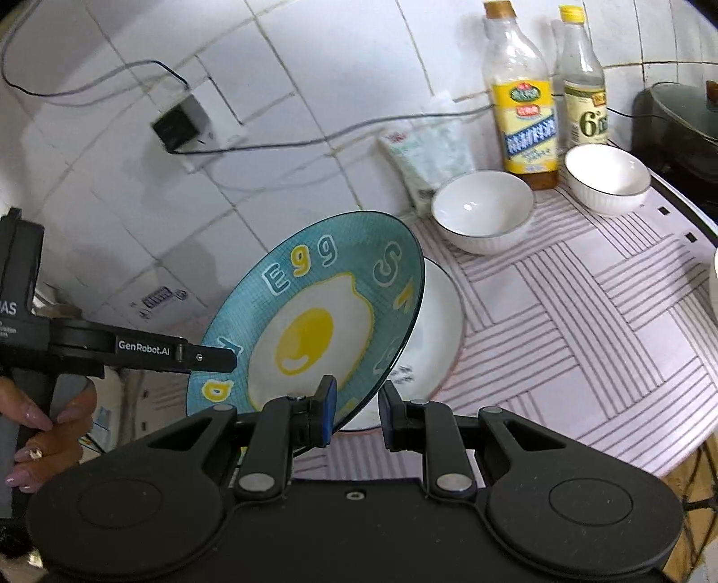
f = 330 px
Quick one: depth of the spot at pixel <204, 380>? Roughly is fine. 0.23 meters.
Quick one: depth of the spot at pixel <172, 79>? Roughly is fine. 0.25 meters.
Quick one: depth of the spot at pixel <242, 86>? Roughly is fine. 0.28 meters.
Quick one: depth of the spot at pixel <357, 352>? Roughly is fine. 0.17 meters.
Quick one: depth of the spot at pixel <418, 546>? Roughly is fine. 0.04 meters.
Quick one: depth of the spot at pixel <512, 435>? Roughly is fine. 0.08 meters.
